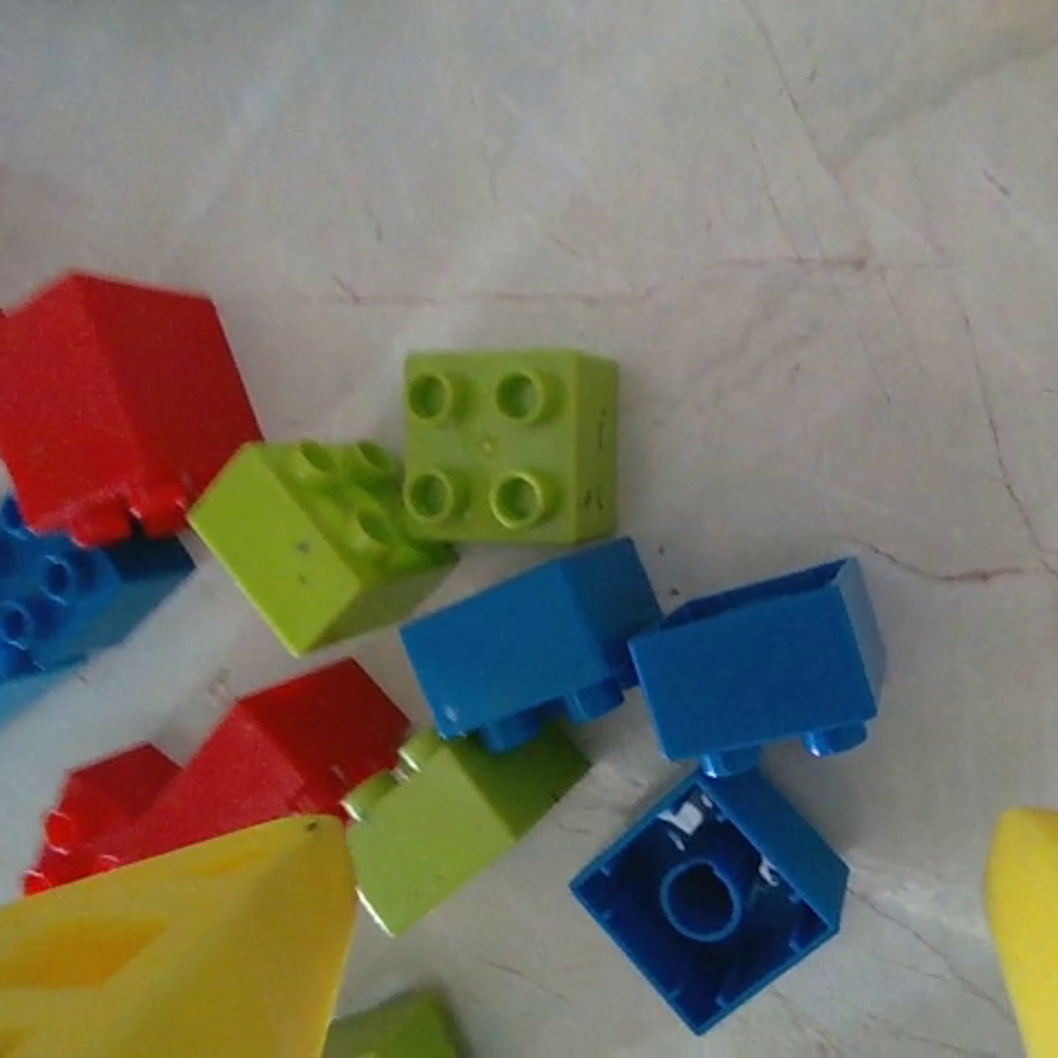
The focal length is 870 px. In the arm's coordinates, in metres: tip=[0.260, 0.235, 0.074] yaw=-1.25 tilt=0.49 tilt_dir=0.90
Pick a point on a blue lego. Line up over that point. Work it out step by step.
Blue lego: at (719, 891)
Spot straight below the gripper: (728, 767)
Error right in the picture ≈ -0.006 m
Error up in the picture ≈ -0.028 m
Picture right, in the arm's axes = (cos(yaw), sin(yaw)) = (cos(-1.25), sin(-1.25)) = (0.315, -0.949)
Picture up, in the arm's axes = (-sin(yaw), cos(yaw)) = (0.949, 0.315)
Move = error right × picture right + error up × picture up = -0.006 × (0.315, -0.949) + (-0.028) × (0.949, 0.315) = (-0.028, -0.003) m
Target = tip + move = (0.260, 0.235) + (-0.028, -0.003) = (0.232, 0.232) m
Distance to move = √((-0.028)² + (-0.003)²) = 0.028 m
Lined up before moving (within 0.02 m)? 0.028 ≥ 0.02, so no
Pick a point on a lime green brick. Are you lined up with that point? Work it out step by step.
Lime green brick: at (435, 816)
Spot straight below the gripper: (728, 767)
Error right in the picture ≈ -0.047 m
Error up in the picture ≈ -0.013 m
Picture right, in the arm's axes = (cos(yaw), sin(yaw)) = (cos(-1.25), sin(-1.25)) = (0.315, -0.949)
Picture up, in the arm's axes = (-sin(yaw), cos(yaw)) = (0.949, 0.315)
Move = error right × picture right + error up × picture up = -0.047 × (0.315, -0.949) + (-0.013) × (0.949, 0.315) = (-0.027, 0.041) m
Target = tip + move = (0.260, 0.235) + (-0.027, 0.041) = (0.233, 0.276) m
Distance to move = √((-0.027)² + 0.041²) = 0.049 m
Lined up (within 0.02 m)? 0.049 ≥ 0.02, so no
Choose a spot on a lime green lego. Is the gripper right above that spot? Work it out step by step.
Lime green lego: at (510, 452)
Spot straight below the gripper: (728, 767)
Error right in the picture ≈ -0.038 m
Error up in the picture ≈ 0.045 m
Picture right, in the arm's axes = (cos(yaw), sin(yaw)) = (cos(-1.25), sin(-1.25)) = (0.315, -0.949)
Picture up, in the arm's axes = (-sin(yaw), cos(yaw)) = (0.949, 0.315)
Move = error right × picture right + error up × picture up = -0.038 × (0.315, -0.949) + 0.045 × (0.949, 0.315) = (0.031, 0.050) m
Target = tip + move = (0.260, 0.235) + (0.031, 0.050) = (0.291, 0.285) m
Distance to move = √(0.031² + 0.050²) = 0.059 m
Lined up (within 0.02 m)? 0.059 ≥ 0.02, so no
